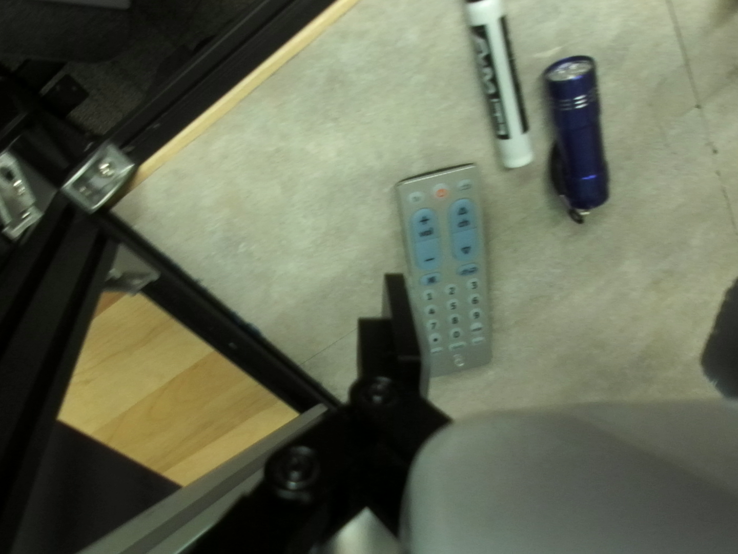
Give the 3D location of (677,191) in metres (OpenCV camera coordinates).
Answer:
(0.202, -0.057, 0.373)

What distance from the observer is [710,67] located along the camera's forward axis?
32.6 cm

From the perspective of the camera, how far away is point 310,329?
37.9 cm

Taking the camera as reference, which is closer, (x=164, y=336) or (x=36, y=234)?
(x=36, y=234)

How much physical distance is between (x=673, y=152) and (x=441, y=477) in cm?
35.0

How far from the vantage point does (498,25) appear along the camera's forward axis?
0.269 m

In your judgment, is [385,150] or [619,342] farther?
[619,342]

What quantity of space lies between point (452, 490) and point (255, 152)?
0.256 m

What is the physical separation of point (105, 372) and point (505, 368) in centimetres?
29.8

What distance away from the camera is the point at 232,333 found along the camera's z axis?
1.134ft

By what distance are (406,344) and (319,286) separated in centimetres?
24.5

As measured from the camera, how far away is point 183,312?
0.327 m

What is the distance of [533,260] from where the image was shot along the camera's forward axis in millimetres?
383

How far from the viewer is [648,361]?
0.472 m

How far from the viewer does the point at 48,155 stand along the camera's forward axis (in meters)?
0.277

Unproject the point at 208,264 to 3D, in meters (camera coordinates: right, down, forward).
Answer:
(-0.099, -0.007, 0.332)

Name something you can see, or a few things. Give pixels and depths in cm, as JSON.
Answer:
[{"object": "remote", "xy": [449, 257], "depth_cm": 33.8}]

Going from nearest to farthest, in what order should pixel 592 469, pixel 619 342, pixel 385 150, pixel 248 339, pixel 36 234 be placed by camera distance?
1. pixel 592 469
2. pixel 36 234
3. pixel 385 150
4. pixel 248 339
5. pixel 619 342
